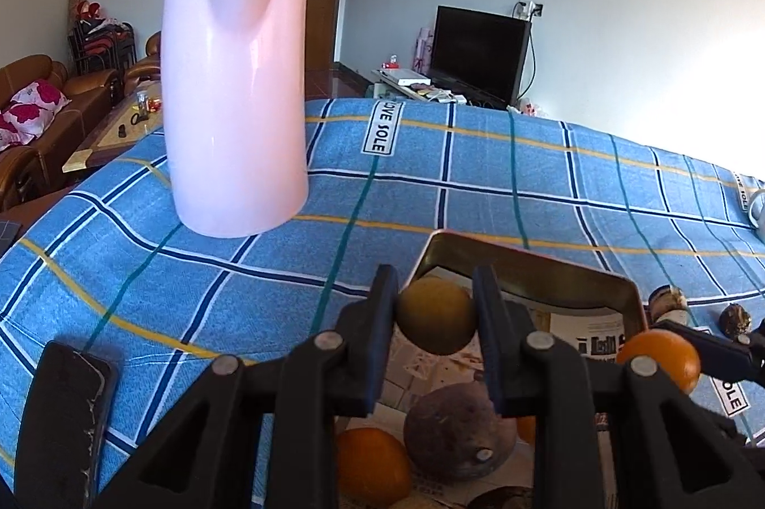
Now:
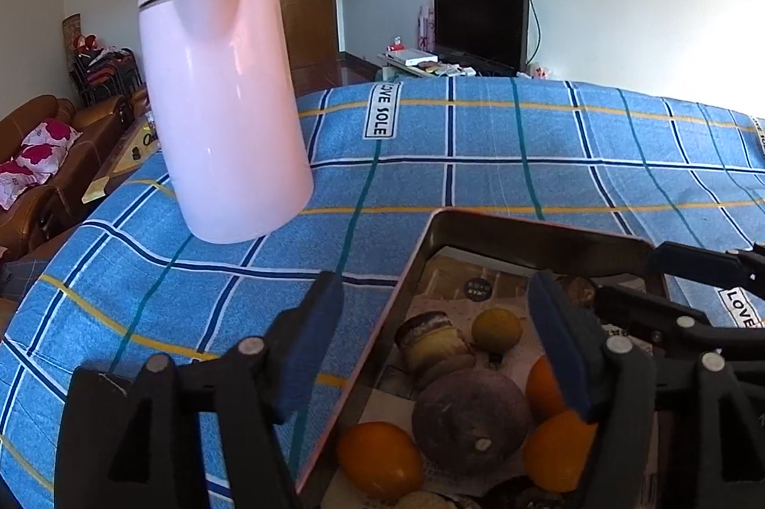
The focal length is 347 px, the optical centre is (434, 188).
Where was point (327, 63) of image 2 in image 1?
[320, 71]
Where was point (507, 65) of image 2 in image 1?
[498, 97]
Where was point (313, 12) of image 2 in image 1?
[314, 18]
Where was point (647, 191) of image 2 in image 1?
[628, 234]
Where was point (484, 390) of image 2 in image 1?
[479, 402]
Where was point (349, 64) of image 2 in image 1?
[341, 75]
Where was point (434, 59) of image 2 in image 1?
[427, 82]
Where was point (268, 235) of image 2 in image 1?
[260, 234]
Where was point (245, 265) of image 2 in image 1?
[235, 262]
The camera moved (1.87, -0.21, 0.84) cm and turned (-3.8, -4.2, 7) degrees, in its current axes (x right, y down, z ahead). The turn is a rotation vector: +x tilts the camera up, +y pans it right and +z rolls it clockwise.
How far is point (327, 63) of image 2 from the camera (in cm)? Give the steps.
Same point in image 1: (320, 71)
Lens distortion: too large to triangulate
Estimated depth ≈ 403.8 cm
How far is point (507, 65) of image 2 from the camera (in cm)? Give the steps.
Same point in image 1: (498, 97)
Lens distortion: too large to triangulate
Estimated depth ≈ 163.8 cm
